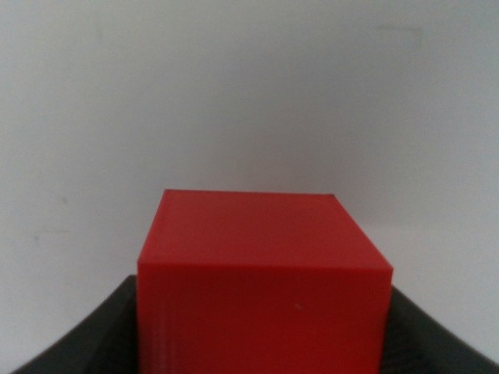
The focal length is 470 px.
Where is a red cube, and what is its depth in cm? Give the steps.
Position in the image: (266, 273)
Edge pixels: (137, 282), (390, 282)
Apparent size = 390 - 137 = 253 px
Real size ≈ 5.4 cm
Distance = focal length * real size / apparent size = 470 * 5.4 / 253 = 10.0 cm
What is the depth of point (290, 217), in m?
0.139
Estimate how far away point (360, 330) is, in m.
0.102
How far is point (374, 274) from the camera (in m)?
0.100
